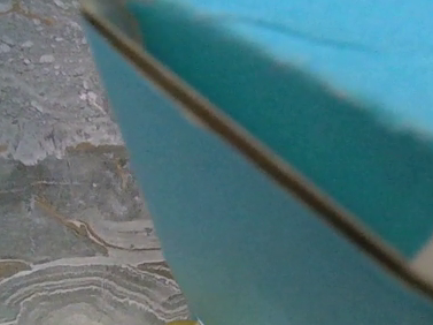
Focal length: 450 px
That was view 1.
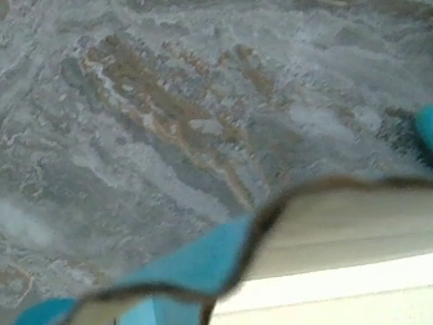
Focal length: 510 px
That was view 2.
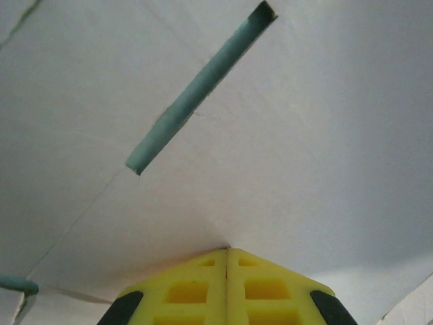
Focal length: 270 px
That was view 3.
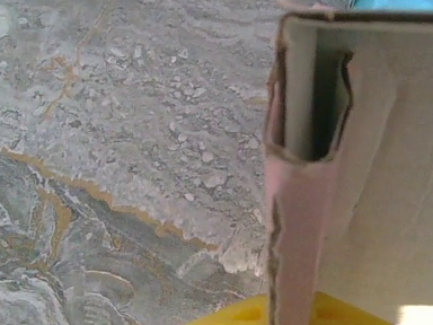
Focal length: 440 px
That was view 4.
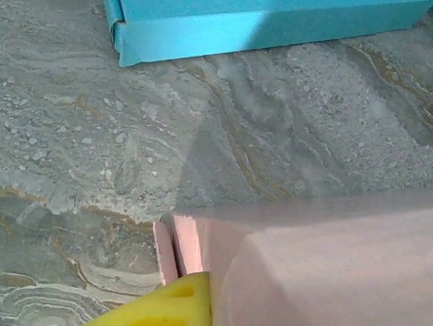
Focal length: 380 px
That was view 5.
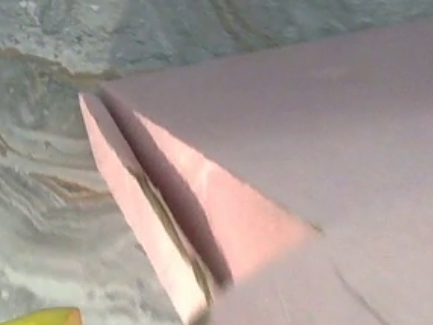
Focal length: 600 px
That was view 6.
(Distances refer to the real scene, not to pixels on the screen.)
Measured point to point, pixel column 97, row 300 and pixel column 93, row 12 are 10 centimetres apart.
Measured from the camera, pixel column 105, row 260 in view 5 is 17 centimetres away.
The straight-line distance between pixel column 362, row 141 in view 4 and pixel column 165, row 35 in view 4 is 7 centimetres.
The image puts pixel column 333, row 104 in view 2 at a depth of 27 centimetres.
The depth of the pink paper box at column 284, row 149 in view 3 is 9 centimetres.
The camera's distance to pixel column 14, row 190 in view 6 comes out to 19 centimetres.
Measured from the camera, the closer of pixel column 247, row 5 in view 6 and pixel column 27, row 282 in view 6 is pixel column 27, row 282 in view 6.
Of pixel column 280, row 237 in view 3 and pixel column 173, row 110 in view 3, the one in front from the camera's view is pixel column 173, row 110 in view 3.
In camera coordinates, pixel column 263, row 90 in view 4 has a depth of 13 centimetres.
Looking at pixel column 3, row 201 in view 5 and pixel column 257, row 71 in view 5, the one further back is pixel column 257, row 71 in view 5.
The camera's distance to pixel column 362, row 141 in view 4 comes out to 12 centimetres.
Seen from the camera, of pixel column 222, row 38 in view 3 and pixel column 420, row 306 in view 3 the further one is pixel column 420, row 306 in view 3.
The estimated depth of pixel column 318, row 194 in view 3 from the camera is 10 centimetres.
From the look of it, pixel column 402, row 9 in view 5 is 23 centimetres from the camera.
